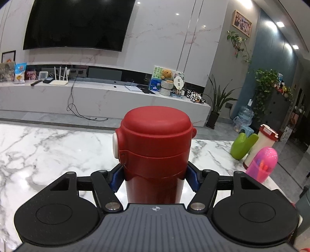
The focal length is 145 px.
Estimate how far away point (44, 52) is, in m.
1.075
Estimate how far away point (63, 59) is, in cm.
120.3
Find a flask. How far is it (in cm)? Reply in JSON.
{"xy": [155, 155], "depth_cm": 9.2}
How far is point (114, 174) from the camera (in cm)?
10.4
